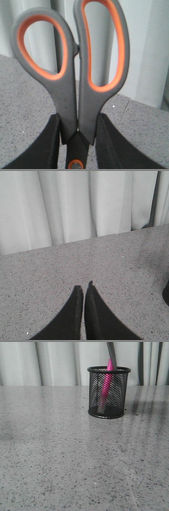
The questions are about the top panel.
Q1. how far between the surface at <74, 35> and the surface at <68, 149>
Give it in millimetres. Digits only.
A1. 317

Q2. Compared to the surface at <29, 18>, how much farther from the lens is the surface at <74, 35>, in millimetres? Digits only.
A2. 283

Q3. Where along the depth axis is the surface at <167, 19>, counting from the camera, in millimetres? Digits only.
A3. 289

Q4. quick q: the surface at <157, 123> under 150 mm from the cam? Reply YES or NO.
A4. NO.

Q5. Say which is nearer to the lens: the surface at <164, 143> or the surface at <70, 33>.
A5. surface at <70, 33>

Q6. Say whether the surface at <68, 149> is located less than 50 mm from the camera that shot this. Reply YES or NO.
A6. NO.

